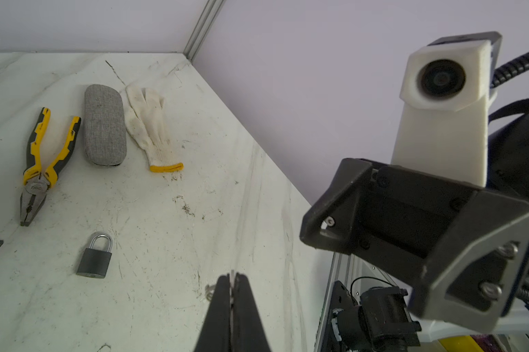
Of the grey fabric case @ <106, 149> and the dark grey padlock, the narrower object in reality is the dark grey padlock.
the on-screen vertical direction for getting the dark grey padlock to the grey fabric case @ <106, 149> is up
In this shot, the vertical image direction of the dark grey padlock with respect to the knitted white glove is down.
the depth move for the knitted white glove to reach the dark grey padlock, relative to the camera, is closer
